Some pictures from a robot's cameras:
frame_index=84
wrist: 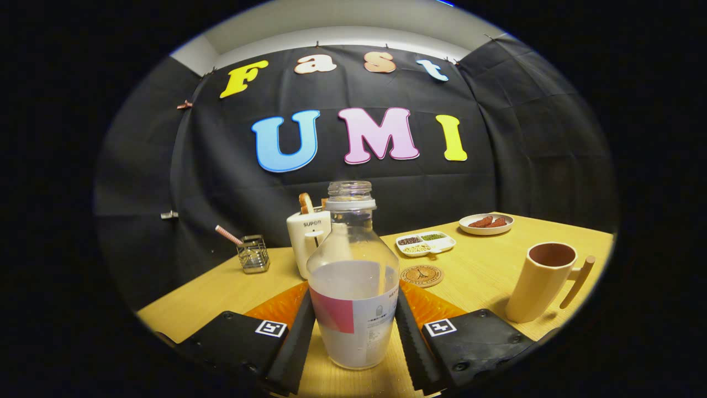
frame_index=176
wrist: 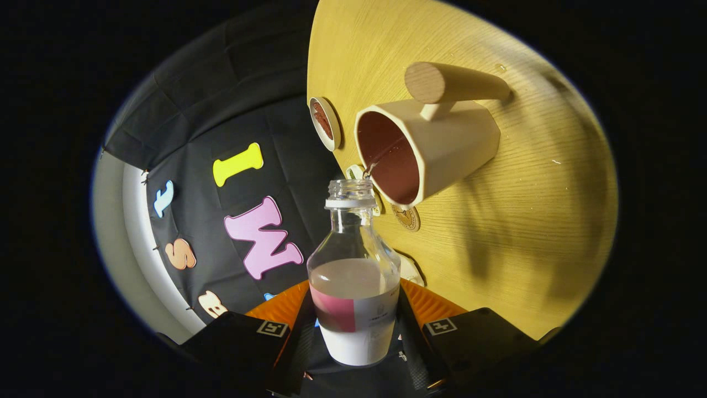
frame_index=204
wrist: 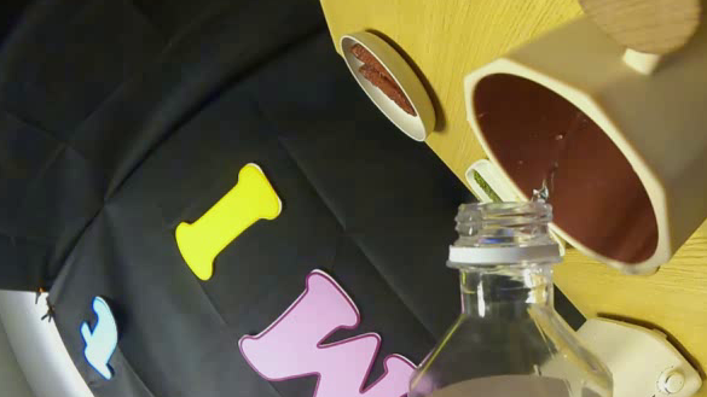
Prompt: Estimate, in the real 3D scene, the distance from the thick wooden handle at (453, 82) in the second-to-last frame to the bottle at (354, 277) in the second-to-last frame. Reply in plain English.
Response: Somewhere around 12.9 cm.

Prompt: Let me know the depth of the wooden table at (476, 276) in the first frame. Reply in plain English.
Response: Around 27.2 cm.

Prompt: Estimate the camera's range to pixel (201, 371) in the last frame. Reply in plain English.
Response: Its depth is about 81.1 cm.

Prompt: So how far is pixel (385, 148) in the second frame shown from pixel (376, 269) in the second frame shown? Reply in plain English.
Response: 11.8 cm or so.

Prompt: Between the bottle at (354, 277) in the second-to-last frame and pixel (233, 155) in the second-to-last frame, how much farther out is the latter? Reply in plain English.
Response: Close to 60.7 cm.

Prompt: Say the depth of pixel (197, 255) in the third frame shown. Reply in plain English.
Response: Roughly 87.8 cm.

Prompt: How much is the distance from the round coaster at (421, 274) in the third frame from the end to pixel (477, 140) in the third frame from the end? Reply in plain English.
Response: I'd say 99.2 cm.

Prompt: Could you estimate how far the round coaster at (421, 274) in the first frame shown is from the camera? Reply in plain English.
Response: Somewhere near 33.0 cm.

